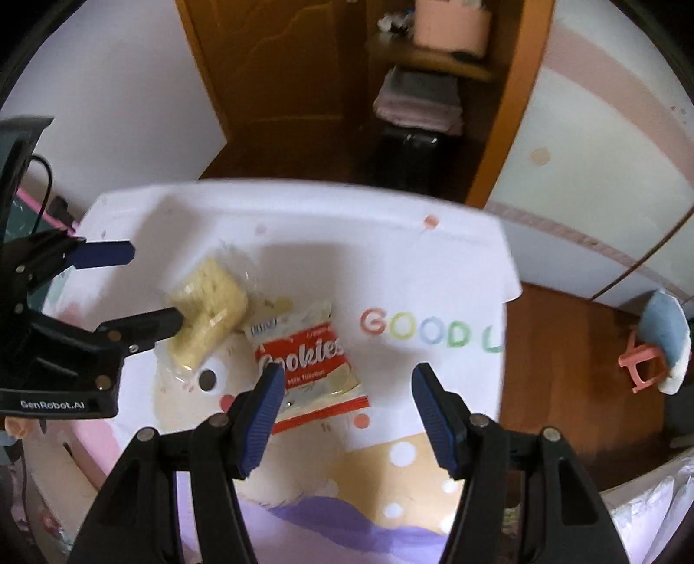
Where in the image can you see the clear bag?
(208, 312)

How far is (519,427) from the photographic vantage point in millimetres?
708

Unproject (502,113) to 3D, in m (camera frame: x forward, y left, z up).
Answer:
(0.363, -0.307, 0.370)

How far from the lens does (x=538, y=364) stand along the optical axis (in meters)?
0.790

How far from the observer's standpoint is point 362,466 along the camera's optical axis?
5.95 inches

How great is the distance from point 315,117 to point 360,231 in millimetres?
1246

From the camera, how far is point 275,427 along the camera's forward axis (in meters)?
0.163

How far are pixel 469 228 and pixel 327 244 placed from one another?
0.427 feet

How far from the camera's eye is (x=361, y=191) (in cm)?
24.4

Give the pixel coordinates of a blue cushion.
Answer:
(655, 342)

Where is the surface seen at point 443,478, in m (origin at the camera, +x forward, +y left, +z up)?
(0.142, -0.065, -0.123)

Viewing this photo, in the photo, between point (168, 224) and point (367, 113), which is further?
point (367, 113)

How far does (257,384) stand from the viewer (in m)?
0.098

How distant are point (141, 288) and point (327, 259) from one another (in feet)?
0.665

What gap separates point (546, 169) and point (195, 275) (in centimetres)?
72.2

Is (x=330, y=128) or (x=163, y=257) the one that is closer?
(x=163, y=257)

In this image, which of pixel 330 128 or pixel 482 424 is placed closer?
pixel 482 424

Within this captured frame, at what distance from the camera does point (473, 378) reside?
0.556 ft

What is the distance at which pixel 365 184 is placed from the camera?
115.2cm
